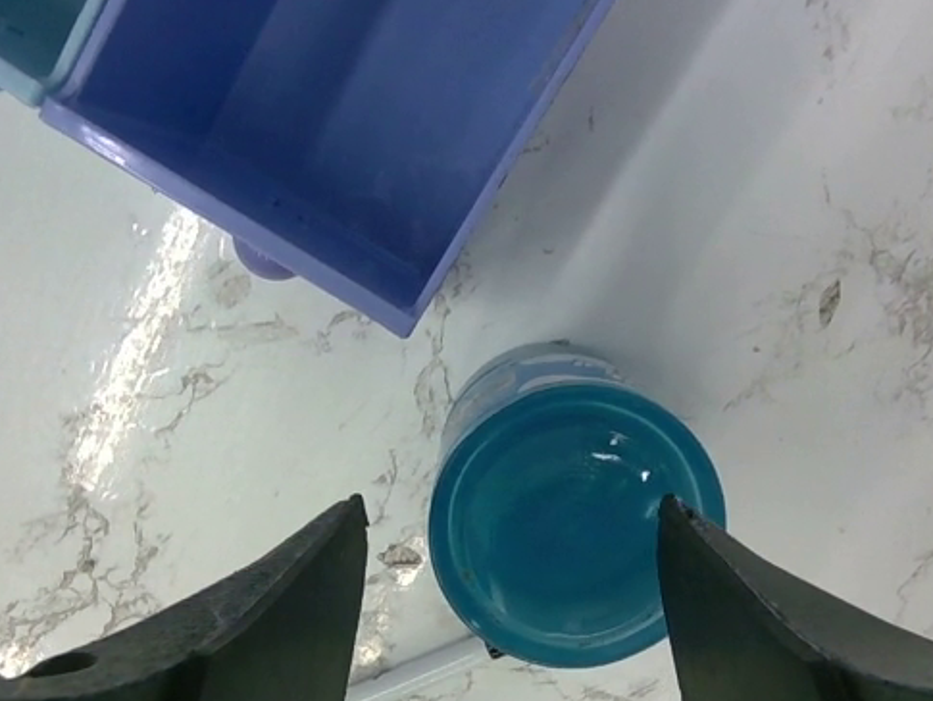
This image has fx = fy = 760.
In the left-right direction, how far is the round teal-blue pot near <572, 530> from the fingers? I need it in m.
0.013 m right
